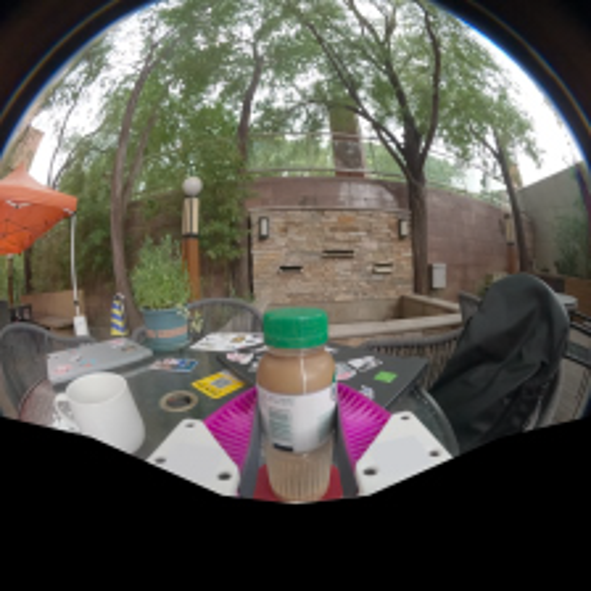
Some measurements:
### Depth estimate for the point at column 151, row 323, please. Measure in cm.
50.6 centimetres.

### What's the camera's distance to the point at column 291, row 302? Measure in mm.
3435 millimetres.

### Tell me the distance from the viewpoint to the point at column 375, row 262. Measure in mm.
3400 millimetres.

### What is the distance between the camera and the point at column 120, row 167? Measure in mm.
2295 millimetres.

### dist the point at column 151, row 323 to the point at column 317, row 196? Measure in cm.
325.8 centimetres.

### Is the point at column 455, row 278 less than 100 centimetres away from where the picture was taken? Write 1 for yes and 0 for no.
0

